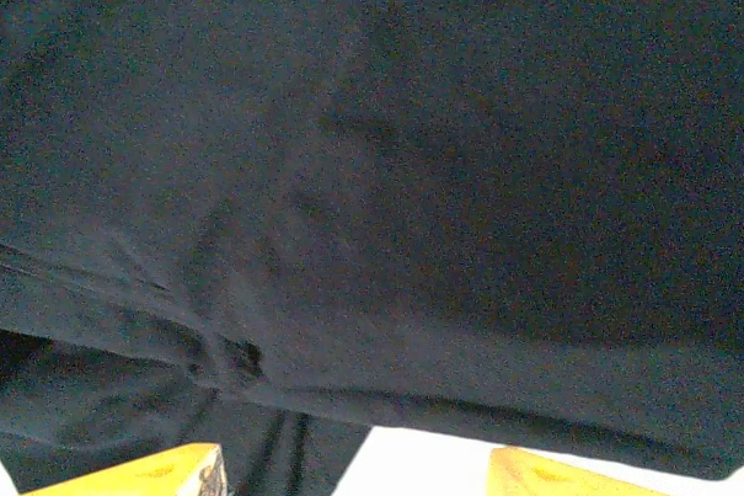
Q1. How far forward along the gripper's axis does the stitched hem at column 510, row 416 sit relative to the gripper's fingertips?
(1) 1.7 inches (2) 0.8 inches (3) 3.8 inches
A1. (1) 1.7 inches

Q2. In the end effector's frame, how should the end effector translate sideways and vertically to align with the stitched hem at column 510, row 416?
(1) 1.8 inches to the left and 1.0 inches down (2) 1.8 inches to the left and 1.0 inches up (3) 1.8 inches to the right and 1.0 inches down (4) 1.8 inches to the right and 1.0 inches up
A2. (3) 1.8 inches to the right and 1.0 inches down

